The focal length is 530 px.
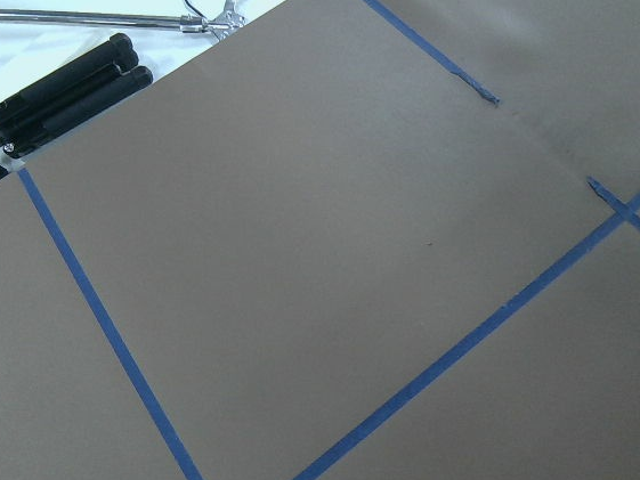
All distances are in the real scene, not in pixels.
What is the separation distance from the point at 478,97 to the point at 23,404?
18.99 inches

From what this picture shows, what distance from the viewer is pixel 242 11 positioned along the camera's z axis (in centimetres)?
73.3

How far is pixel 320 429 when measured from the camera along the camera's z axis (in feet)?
1.309

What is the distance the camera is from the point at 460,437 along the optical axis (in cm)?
38.7

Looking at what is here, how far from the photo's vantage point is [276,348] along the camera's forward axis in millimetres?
427

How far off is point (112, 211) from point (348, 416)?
0.285 meters

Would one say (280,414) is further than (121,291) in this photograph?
No

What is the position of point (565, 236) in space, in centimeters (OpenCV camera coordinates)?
(20.2, -0.3, 44.1)

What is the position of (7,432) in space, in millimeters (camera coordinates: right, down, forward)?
(-250, 154, 421)

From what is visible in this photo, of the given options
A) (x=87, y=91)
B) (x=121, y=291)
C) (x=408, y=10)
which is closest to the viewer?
(x=121, y=291)

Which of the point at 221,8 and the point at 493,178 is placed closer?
the point at 493,178

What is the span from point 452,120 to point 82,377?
0.395 metres

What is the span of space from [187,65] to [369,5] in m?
0.205

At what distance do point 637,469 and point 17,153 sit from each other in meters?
0.691

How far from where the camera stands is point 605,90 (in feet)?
1.623

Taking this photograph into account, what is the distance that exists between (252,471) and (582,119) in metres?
0.413

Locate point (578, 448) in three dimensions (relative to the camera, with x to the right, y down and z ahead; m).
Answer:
(0.182, 0.147, 0.377)

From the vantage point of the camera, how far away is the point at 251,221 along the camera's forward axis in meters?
0.476

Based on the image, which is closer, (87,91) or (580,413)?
(580,413)

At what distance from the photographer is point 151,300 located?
1.492 ft

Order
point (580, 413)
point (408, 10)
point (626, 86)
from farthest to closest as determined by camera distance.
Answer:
1. point (408, 10)
2. point (626, 86)
3. point (580, 413)

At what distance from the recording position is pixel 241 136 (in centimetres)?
51.5

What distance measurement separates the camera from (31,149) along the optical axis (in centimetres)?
63.9
